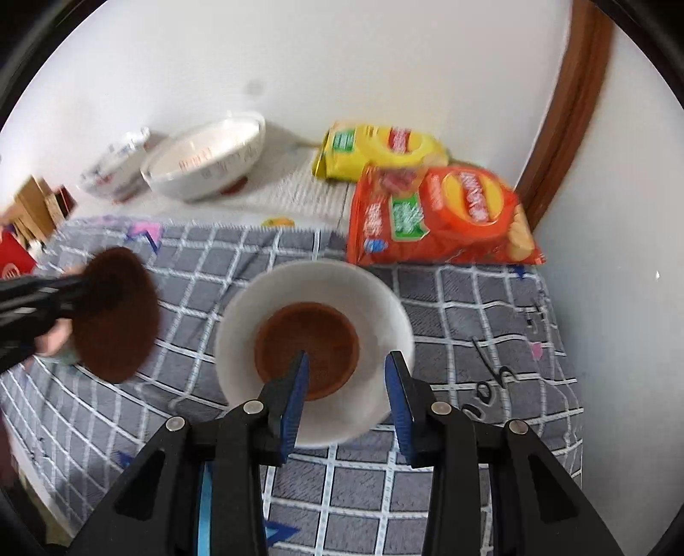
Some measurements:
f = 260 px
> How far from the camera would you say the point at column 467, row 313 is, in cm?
Looks like 22.4 cm.
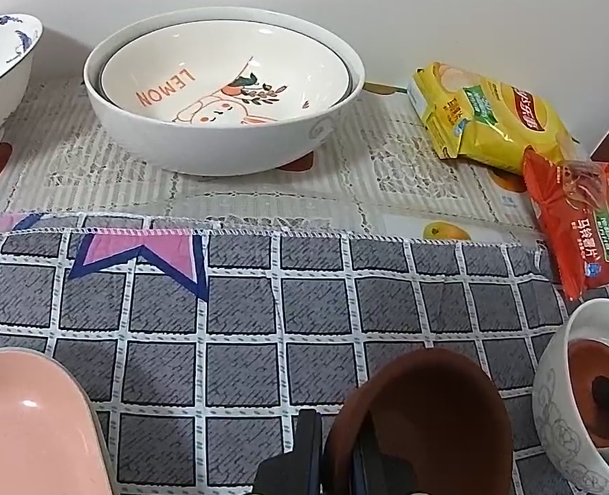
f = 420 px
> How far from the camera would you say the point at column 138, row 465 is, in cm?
Looks like 16.5 cm.
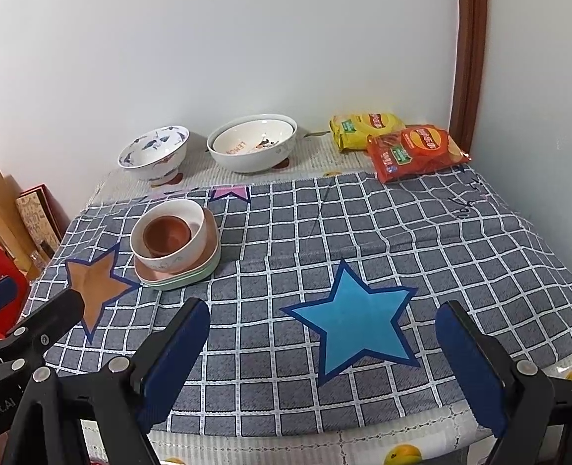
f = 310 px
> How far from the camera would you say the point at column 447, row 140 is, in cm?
Looks like 52.3 cm.
